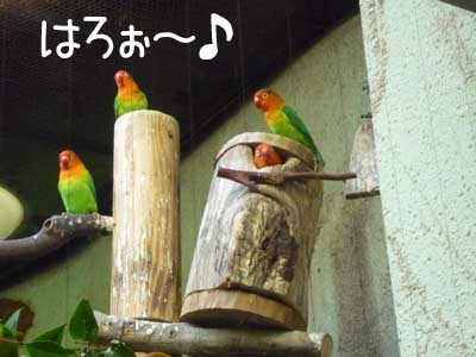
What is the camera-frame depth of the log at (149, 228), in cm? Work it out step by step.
Opposite edges: (145, 110), (145, 318)
True span across the line of sight ≈ 30.5 cm
Span in the image = 318 − 110 = 208 px
Focal length ≈ 1180 px
Depth = focal length × true span / span in the image = 1180 × 30.5 / 208 = 173.0 cm
